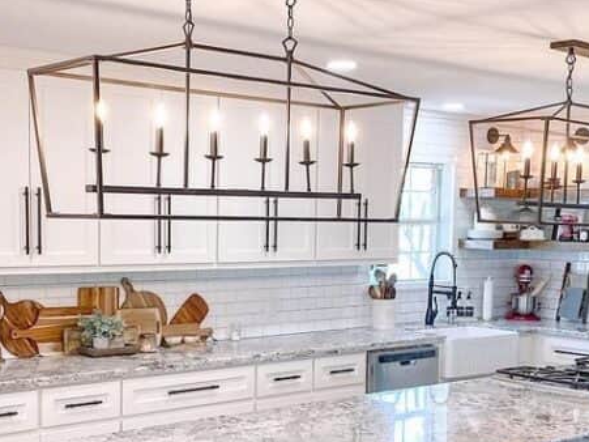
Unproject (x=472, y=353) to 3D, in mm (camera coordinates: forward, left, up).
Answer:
(6044, -1118, -837)

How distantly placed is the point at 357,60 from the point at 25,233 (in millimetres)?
1779

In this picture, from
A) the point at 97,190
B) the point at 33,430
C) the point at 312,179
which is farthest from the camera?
the point at 312,179

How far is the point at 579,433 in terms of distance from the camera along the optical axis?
324cm

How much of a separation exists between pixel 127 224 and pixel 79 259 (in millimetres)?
313

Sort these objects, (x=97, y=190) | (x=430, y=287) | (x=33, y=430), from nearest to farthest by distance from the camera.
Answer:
(x=97, y=190)
(x=33, y=430)
(x=430, y=287)

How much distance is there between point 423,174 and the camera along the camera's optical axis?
686 cm

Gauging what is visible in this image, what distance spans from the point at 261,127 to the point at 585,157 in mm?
1634

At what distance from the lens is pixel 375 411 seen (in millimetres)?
3621

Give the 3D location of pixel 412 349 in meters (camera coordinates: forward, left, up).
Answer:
(5.80, -0.71, -0.78)

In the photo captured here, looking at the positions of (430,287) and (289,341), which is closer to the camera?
(289,341)

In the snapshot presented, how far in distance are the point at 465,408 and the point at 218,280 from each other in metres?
2.29

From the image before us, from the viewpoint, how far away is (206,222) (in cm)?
532

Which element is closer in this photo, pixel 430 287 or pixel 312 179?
pixel 312 179

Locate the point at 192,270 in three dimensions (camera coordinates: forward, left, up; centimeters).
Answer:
(542, 57, -28)

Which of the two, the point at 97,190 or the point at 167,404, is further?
the point at 167,404

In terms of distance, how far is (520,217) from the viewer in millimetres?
6654

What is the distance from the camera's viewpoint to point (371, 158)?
5.99 metres

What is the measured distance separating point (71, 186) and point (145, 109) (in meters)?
0.58

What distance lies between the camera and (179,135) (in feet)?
16.7

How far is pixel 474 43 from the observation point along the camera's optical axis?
13.8ft

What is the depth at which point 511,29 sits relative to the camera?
3.86 meters

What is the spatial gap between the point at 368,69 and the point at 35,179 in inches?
68.2
